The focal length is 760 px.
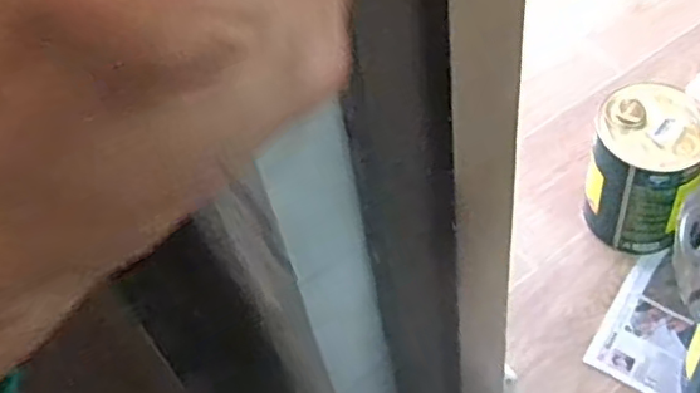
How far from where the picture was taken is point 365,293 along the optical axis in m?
0.56

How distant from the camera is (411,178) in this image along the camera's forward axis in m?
0.51

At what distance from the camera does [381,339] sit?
61.8 cm

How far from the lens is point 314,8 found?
0.15m

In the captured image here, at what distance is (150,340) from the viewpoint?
3.405 feet

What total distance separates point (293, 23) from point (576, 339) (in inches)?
37.74

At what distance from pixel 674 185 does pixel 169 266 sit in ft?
2.16

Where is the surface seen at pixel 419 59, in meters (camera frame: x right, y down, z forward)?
(0.043, -0.084, 0.464)

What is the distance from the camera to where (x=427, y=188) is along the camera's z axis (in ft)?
1.70

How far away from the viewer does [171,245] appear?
41.60 inches

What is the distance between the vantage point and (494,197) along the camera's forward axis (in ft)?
1.72

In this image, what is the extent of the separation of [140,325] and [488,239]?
0.59m

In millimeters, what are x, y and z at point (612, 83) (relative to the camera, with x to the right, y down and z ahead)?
(499, -214, 1373)

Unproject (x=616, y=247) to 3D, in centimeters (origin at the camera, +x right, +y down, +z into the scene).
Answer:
(39.5, 8.0, 108.5)

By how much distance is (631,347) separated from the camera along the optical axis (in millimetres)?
1003

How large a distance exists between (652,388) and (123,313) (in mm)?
666
